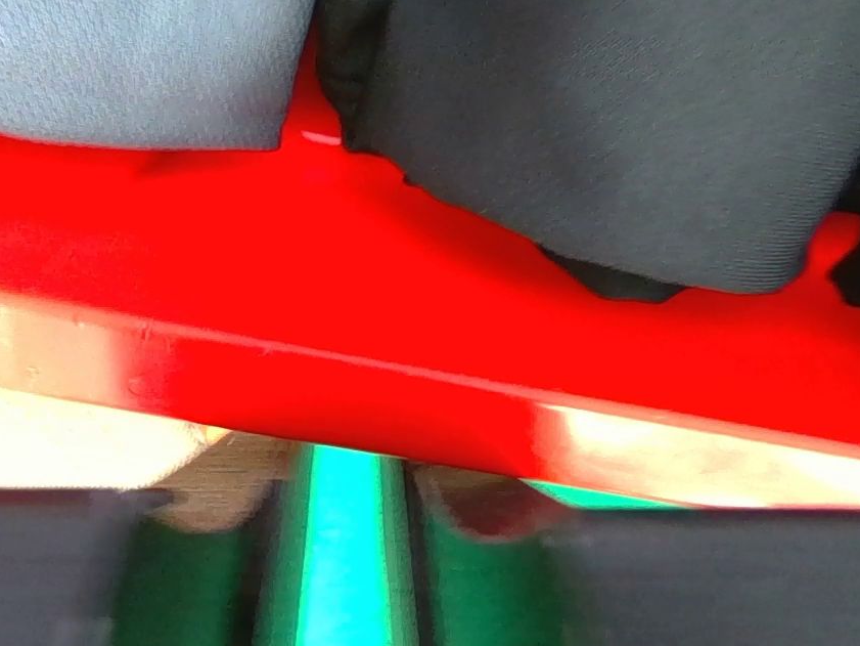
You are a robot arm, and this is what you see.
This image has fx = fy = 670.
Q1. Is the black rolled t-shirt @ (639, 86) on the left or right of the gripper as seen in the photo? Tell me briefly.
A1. Right, I think.

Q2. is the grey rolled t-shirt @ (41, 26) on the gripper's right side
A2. no

